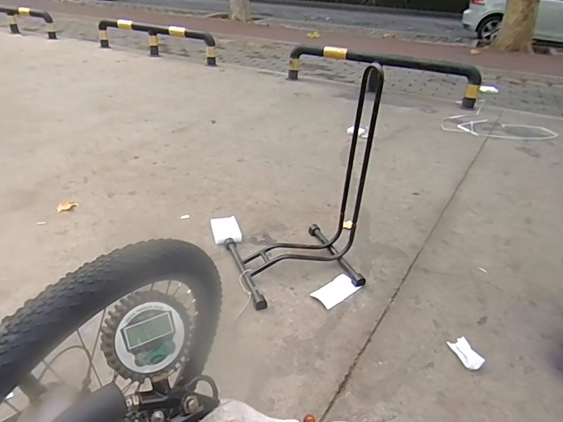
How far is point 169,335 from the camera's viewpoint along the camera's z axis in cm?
33.4

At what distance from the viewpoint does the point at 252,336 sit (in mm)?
1243

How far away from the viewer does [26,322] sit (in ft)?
1.220

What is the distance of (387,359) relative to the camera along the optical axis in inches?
47.85

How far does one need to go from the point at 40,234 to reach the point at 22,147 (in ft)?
3.672

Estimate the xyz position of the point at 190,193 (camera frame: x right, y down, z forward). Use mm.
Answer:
(-482, -94, 2043)

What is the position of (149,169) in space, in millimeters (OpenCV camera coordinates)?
(-784, -247, 2274)

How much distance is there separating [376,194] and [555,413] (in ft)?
3.796

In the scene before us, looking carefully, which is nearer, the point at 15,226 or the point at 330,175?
the point at 15,226

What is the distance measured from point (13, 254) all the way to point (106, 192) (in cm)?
57.9

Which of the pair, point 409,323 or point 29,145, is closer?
point 409,323

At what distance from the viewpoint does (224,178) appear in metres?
2.207

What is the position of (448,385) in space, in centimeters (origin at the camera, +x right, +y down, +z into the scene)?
(49.2, 51.5, 116.5)

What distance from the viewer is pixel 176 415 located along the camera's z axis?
33.9 cm

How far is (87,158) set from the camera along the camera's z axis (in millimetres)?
2364

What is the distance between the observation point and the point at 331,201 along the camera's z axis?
2.016 meters

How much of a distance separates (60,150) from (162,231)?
1.243m

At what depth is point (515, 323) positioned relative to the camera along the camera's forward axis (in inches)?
55.21

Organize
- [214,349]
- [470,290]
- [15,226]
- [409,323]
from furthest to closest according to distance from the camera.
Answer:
[15,226]
[470,290]
[409,323]
[214,349]

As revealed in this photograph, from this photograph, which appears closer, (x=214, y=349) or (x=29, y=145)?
(x=214, y=349)

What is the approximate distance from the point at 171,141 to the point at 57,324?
7.767 feet

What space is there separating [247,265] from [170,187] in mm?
820

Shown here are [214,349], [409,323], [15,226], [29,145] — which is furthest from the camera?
[29,145]
